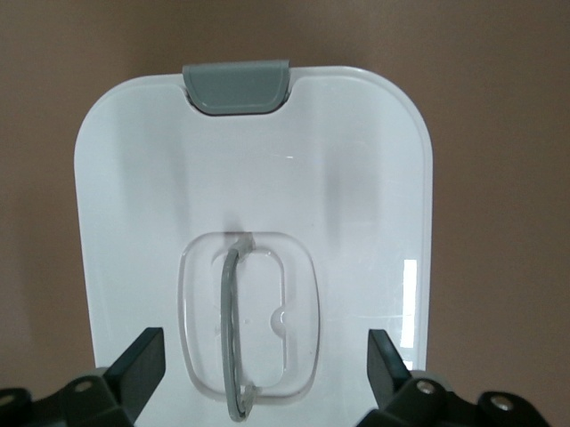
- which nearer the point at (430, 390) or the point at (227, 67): point at (430, 390)
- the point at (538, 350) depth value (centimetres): 36
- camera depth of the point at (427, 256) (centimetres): 22
